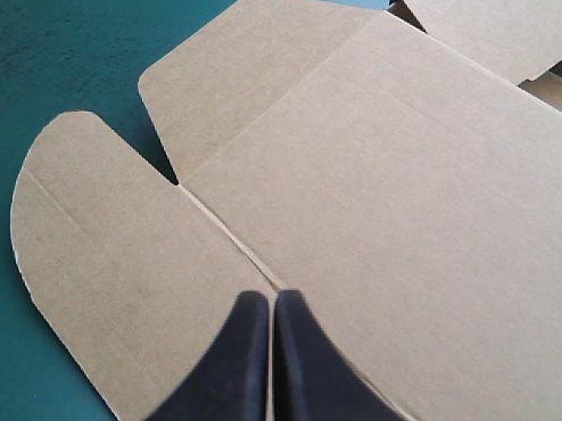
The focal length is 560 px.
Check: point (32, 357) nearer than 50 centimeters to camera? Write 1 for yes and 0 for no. 1
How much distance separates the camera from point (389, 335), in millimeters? ~277 millimeters
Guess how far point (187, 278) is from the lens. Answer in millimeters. ~297 millimeters
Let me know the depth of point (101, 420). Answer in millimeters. ~268 millimeters
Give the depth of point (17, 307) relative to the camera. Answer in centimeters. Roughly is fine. ~30 centimeters
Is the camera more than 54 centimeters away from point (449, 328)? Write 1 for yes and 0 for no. 0
